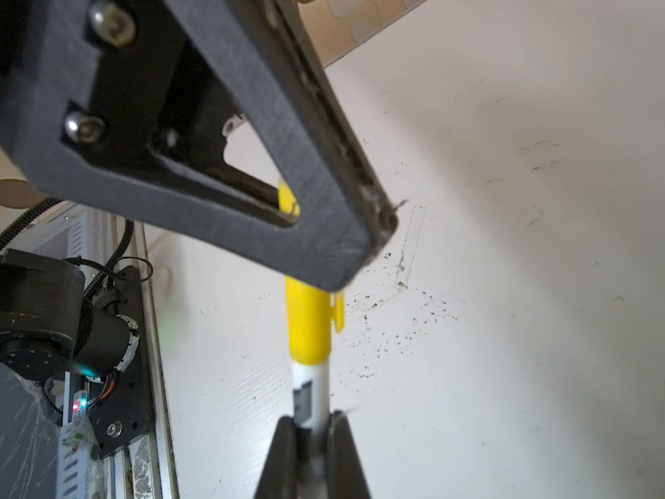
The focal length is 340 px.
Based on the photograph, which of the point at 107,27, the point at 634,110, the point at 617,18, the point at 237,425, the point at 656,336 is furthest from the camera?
the point at 617,18

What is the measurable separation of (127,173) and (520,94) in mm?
425

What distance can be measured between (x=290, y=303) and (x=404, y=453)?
9.31 inches

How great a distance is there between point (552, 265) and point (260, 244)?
0.300m

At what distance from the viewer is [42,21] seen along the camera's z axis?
59 millimetres

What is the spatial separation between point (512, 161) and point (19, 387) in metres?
0.620

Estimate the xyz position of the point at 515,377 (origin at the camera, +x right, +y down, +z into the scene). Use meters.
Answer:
(0.137, 0.091, 0.266)

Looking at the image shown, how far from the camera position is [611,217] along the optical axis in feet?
0.979

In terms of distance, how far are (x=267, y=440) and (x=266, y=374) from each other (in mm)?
52

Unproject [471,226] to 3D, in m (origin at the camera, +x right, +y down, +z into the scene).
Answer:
(0.131, -0.021, 0.329)

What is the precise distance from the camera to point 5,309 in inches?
9.50

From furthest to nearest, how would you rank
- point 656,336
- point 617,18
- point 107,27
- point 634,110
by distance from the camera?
1. point 617,18
2. point 634,110
3. point 656,336
4. point 107,27

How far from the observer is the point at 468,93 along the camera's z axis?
403 mm

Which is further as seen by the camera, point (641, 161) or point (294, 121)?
point (641, 161)

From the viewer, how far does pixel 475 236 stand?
324 millimetres

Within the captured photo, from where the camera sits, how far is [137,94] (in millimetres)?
70

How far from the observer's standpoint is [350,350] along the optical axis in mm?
309

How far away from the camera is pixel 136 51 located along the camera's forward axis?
2.55 inches

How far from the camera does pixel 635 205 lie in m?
0.297

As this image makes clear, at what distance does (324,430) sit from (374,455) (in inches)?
8.22

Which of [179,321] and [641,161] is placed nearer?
[641,161]

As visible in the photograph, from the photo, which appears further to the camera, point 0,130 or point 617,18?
point 617,18

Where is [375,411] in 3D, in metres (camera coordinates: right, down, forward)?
(0.034, 0.124, 0.281)
